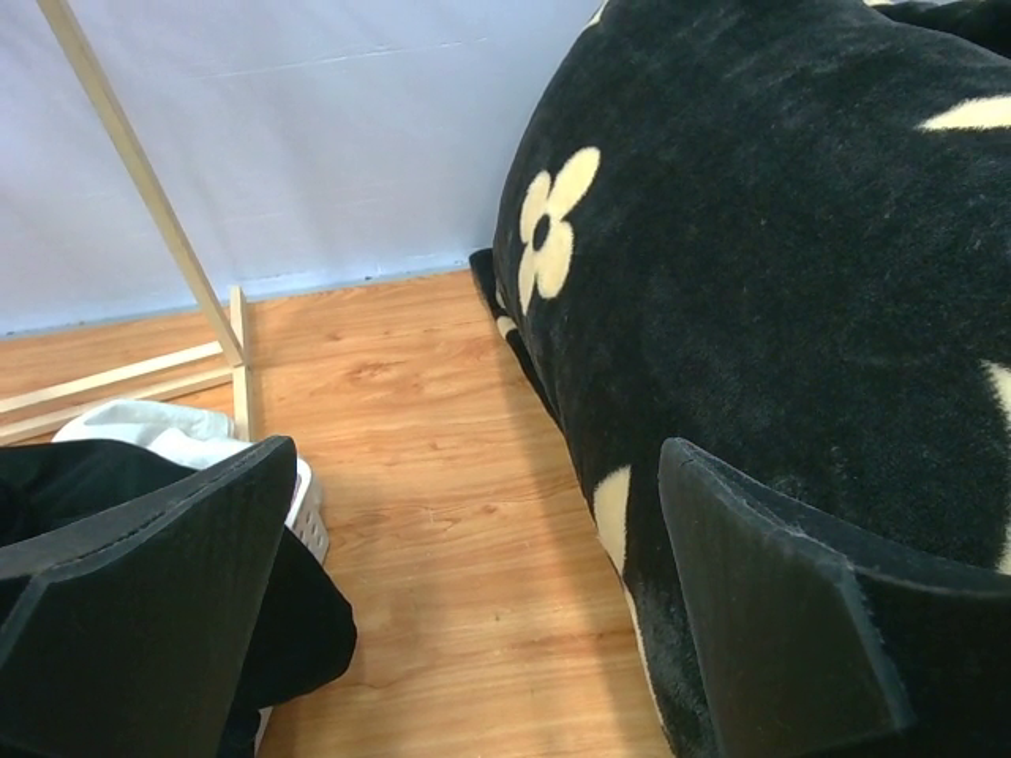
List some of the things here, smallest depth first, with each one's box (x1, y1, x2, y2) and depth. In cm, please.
1. black cloth: [471, 0, 1011, 758]; 23.6 cm
2. black cloth: [0, 441, 357, 758]; 30.8 cm
3. white laundry basket: [256, 458, 330, 753]; 41.6 cm
4. white cloth: [54, 400, 251, 469]; 44.6 cm
5. wooden rack: [0, 0, 254, 445]; 57.4 cm

